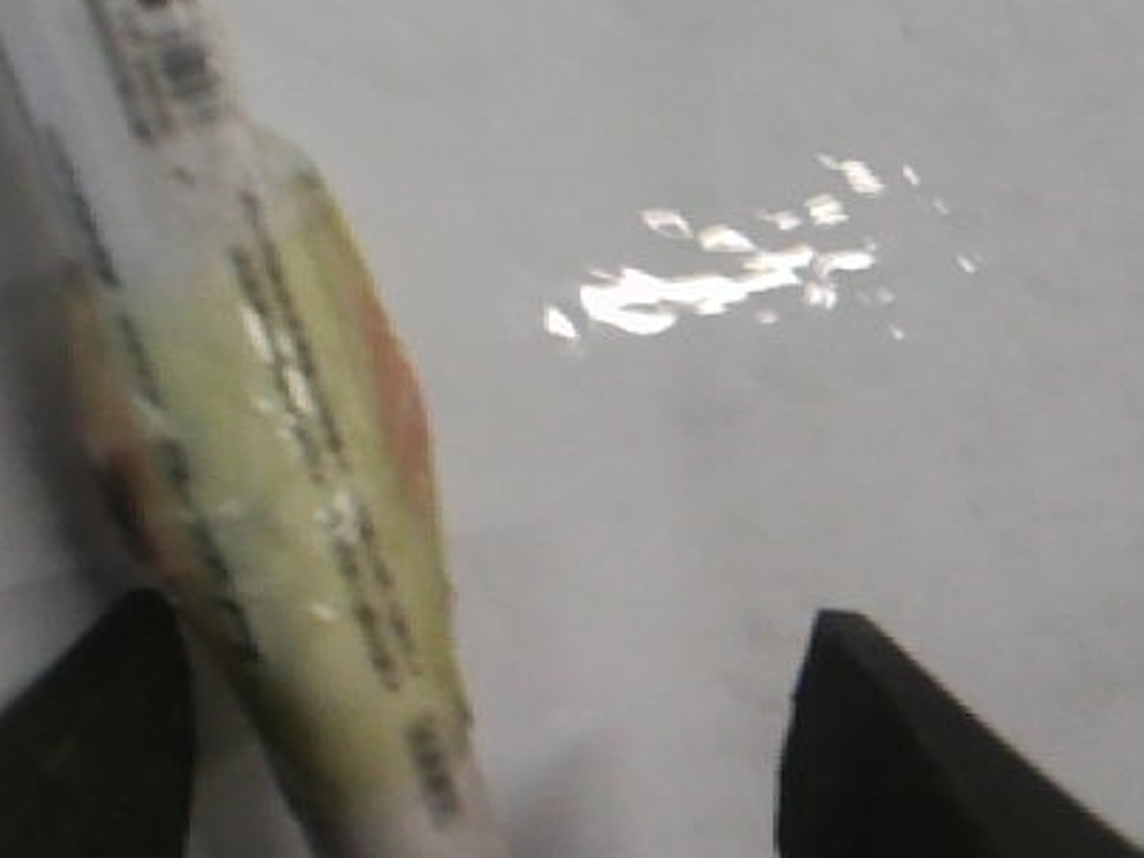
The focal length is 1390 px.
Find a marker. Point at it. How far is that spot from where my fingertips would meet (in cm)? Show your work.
Where the fingertips would meet: pixel (486, 705), depth ≈ 11.6 cm
Marker: pixel (261, 479), depth ≈ 9.9 cm
Forward = object depth - fingertip depth = 9.9 - 11.6 = -1.7 cm
Right of the fingertips ≈ -1.6 cm
Down from the fingertips ≈ -2.1 cm
Total distance = √(forward² + right² + down²) = √((-1.7)² + (-1.6)² + (-2.1)²) = 3.1 cm
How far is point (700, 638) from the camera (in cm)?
14.9
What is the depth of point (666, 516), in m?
0.146
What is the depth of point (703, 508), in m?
0.149
